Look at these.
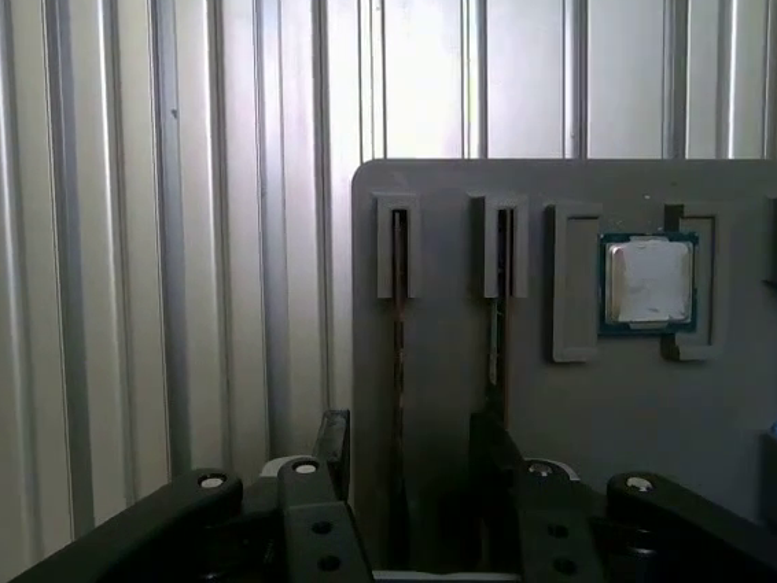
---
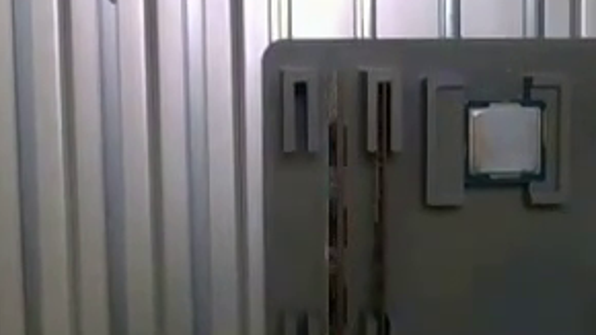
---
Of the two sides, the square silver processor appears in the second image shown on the right.
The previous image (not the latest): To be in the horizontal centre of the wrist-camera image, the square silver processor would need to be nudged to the left.
